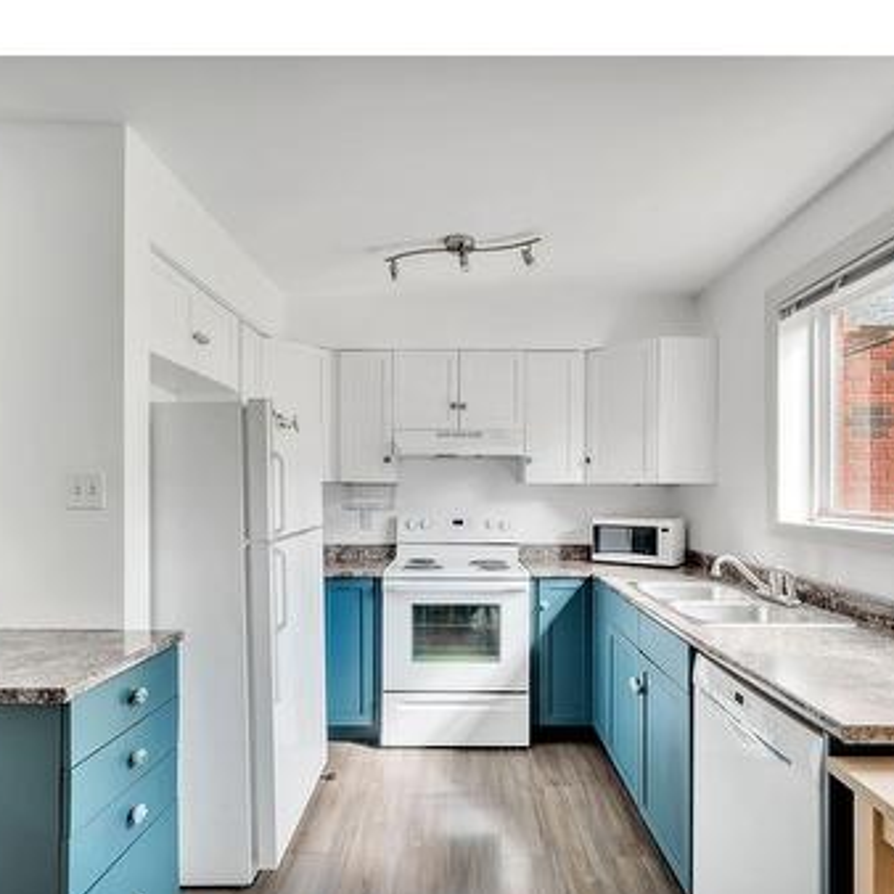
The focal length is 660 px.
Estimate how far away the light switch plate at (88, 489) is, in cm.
196.9
